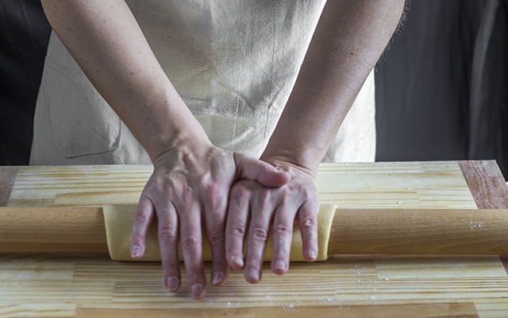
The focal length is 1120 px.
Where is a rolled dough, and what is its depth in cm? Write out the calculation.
Location: (152, 252)
Opposite edges: (105, 233), (328, 238)
Size in pixels = √((328 - 105)² + (238 - 233)²) = 223 px
Actual size ≈ 21.5 cm
Distance from the camera = focal length × actual size / size in pixels = 1120 × 21.5 / 223 = 108.0 cm
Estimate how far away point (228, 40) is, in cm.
131.0
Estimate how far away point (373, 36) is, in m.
1.211
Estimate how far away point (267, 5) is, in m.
1.310
